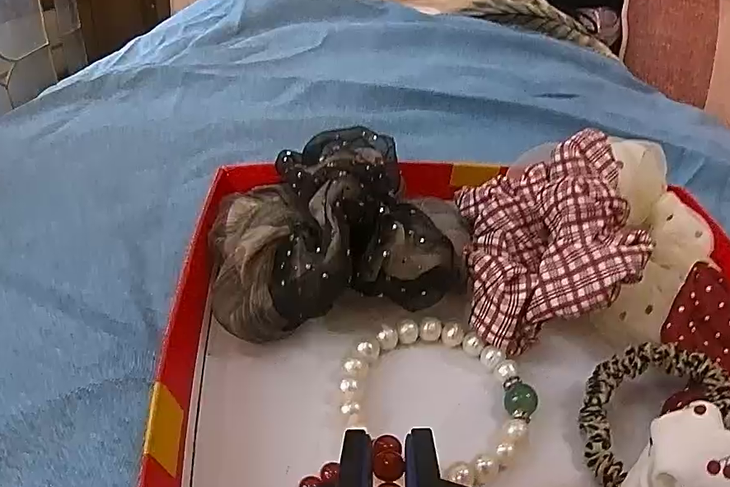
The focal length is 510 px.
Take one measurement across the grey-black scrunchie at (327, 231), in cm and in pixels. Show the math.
Actual size ≈ 8.4 cm
Edge pixels: (215, 252), (428, 210)
Size in the image = √((428 − 215)² + (252 − 210)²) = 217 px
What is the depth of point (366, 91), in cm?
35.8
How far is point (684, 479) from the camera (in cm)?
11.1
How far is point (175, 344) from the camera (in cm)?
15.8
